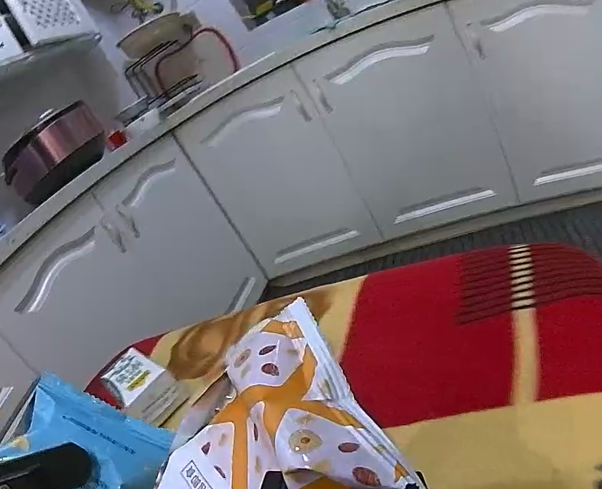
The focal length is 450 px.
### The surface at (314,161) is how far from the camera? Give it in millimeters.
1395 mm from the camera.

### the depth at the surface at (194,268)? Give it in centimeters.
Estimated at 132.4 cm.

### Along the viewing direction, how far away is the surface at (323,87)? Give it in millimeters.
Depth: 1263 mm.

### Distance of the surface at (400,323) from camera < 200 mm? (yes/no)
no

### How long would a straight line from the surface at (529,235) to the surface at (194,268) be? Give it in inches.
They're about 39.3 in apart.

